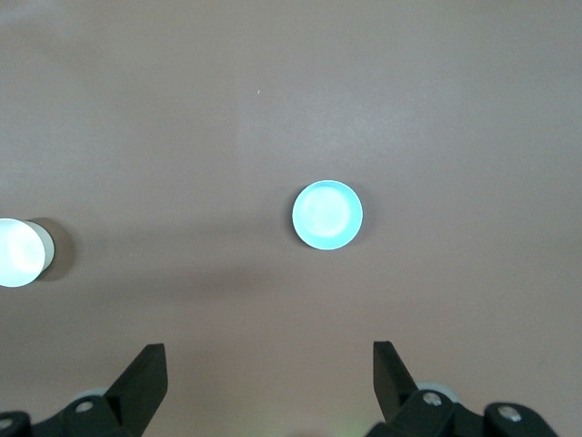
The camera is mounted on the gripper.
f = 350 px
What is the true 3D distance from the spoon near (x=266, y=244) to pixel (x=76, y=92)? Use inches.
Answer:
No spoon in this image.
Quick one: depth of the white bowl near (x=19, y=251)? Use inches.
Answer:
24.0 in.
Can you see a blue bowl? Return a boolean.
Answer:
True
